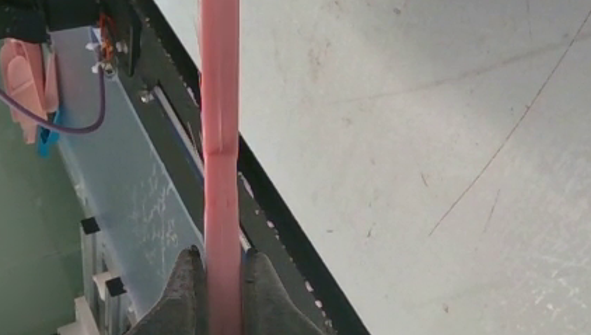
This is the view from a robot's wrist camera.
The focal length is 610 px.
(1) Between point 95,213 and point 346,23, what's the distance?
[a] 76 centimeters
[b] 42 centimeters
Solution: [a] 76 centimeters
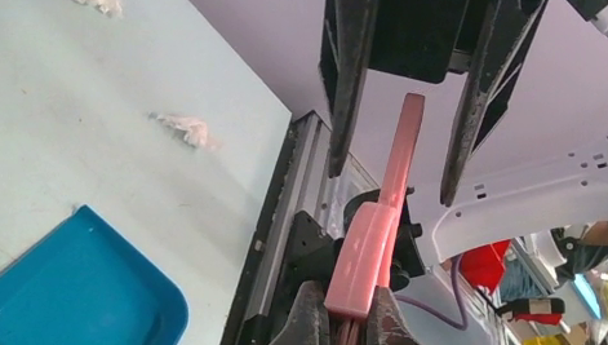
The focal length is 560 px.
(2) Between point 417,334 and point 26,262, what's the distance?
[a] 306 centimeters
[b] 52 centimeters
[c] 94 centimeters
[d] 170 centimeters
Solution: [b] 52 centimeters
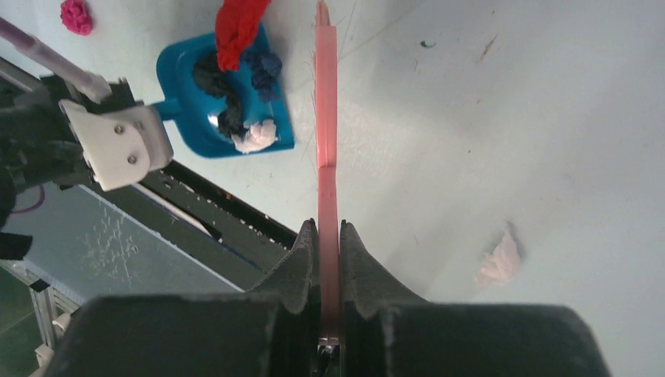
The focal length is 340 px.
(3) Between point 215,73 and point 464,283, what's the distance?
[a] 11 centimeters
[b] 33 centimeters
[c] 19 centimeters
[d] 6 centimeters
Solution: [b] 33 centimeters
